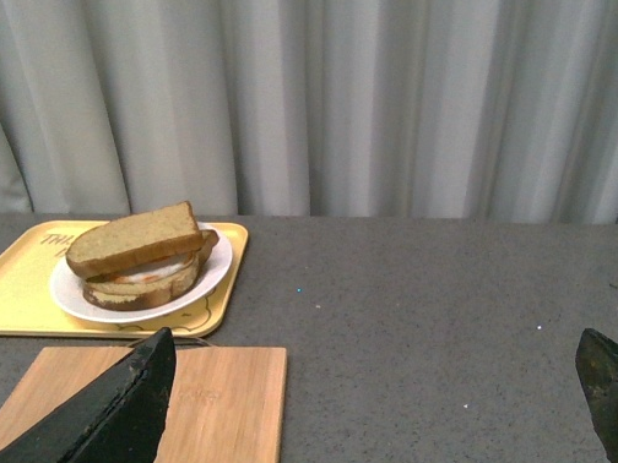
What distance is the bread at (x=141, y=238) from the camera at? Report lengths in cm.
52.5cm.
